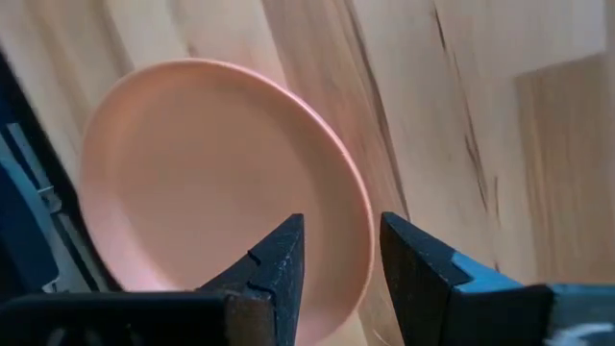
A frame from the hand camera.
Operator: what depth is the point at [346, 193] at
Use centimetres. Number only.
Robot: 17
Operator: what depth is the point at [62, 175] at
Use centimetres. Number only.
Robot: 23
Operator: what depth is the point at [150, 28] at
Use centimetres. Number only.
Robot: 18
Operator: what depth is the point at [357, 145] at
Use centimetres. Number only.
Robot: 17
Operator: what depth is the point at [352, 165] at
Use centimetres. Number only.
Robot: 16
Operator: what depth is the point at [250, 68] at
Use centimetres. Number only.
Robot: 17
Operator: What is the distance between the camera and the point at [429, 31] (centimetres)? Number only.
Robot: 14
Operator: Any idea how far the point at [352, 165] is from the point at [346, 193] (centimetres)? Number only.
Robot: 2
